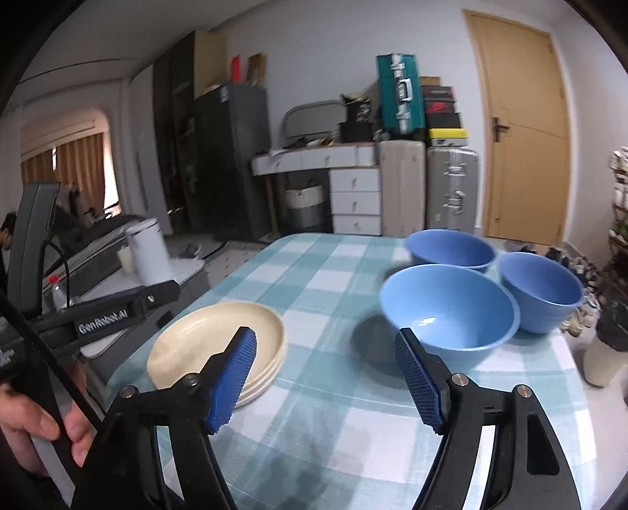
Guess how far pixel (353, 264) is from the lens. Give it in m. 0.524 m
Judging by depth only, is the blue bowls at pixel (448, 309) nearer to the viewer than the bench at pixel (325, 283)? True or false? True
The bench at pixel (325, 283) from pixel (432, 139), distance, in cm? 138.4 cm
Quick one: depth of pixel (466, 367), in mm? 199 mm
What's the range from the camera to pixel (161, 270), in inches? 27.8 in
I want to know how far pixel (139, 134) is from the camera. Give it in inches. 74.9 in
